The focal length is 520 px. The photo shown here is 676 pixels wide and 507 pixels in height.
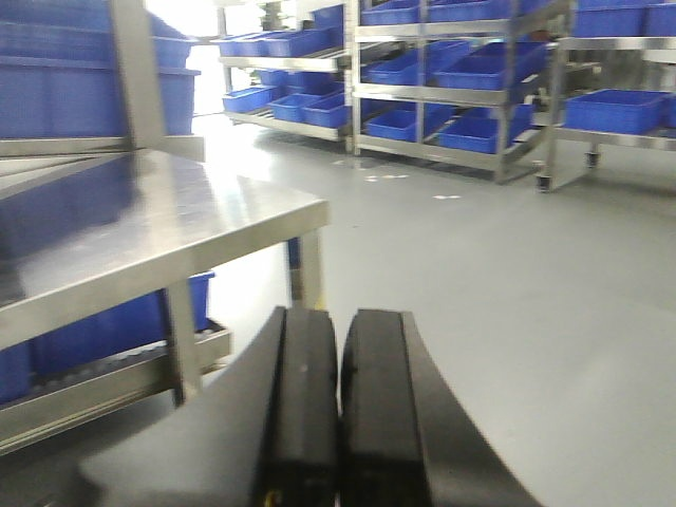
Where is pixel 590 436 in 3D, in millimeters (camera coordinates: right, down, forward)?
(630, 493, 1264)

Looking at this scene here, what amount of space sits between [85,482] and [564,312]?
1.928 m

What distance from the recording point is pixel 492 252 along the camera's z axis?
2.247 meters

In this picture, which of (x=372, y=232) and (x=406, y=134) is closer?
(x=372, y=232)

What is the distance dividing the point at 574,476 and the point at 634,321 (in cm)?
75.7

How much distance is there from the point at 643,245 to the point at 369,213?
4.100 feet

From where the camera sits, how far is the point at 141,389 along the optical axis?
1162 mm

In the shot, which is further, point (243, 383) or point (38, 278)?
point (38, 278)

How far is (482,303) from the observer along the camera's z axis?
1865 millimetres

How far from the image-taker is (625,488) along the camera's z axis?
3.688 feet

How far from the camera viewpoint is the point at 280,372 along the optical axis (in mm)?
94

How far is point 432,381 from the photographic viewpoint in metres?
0.093

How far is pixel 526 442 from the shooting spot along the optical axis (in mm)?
1260

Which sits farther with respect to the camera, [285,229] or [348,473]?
[285,229]

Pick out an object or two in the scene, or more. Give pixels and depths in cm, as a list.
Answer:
- shiny steel desk (202, 217): 71.1 cm

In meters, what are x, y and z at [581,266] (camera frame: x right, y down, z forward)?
(1.004, 0.144, 2.087)

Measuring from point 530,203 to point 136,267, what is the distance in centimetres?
260.5

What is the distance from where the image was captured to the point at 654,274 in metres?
2.011
